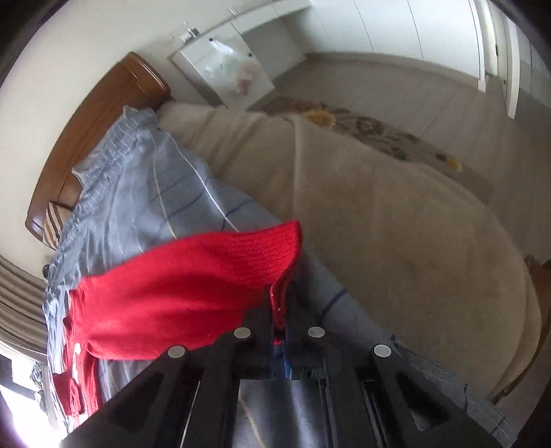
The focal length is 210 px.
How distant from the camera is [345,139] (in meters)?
0.19

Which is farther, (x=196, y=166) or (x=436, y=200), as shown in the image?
(x=196, y=166)

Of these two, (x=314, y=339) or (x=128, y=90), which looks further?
(x=128, y=90)

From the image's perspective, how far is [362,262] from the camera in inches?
4.73

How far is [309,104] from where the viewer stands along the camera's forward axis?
1.11m

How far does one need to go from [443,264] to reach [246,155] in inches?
9.07

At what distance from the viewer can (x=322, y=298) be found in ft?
0.31

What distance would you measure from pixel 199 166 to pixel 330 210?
0.16 meters

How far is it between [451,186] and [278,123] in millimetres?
224

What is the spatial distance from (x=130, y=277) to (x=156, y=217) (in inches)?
2.77

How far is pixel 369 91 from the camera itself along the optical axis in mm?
947

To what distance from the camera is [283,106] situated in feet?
3.94

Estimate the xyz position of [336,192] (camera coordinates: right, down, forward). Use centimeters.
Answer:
(4.4, -3.4, 15.4)

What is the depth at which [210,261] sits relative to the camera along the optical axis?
132 millimetres

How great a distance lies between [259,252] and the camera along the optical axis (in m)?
0.12

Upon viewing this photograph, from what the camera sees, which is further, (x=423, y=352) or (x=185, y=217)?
(x=185, y=217)

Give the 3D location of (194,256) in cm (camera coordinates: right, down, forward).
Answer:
(-5.7, 1.4, 13.8)
